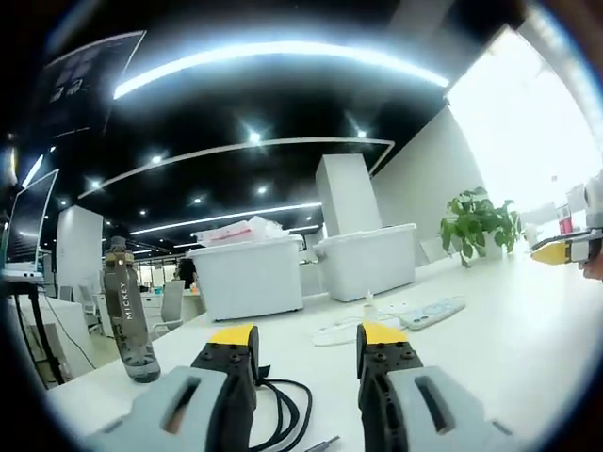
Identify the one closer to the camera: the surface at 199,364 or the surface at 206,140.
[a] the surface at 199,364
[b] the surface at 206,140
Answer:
[a] the surface at 199,364
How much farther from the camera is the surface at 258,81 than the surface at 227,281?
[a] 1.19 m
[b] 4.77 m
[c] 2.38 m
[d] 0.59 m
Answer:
[a] 1.19 m
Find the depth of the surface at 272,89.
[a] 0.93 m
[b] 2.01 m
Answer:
[b] 2.01 m
